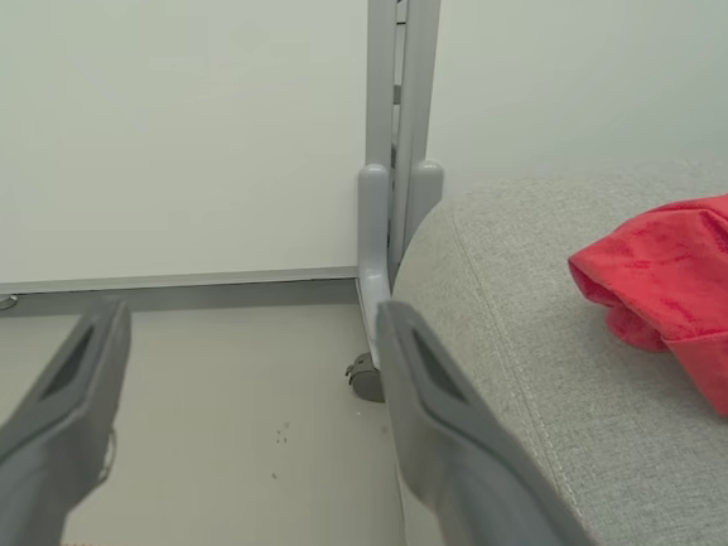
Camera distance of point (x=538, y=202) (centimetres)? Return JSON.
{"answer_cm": 50.6}
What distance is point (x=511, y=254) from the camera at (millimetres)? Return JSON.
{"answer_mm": 459}
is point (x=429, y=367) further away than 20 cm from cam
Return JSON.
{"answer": false}
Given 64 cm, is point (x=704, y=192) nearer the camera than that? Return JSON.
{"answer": true}
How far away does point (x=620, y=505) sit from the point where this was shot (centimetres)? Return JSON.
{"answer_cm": 29.9}
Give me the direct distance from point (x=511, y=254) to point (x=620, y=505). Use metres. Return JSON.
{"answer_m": 0.197}
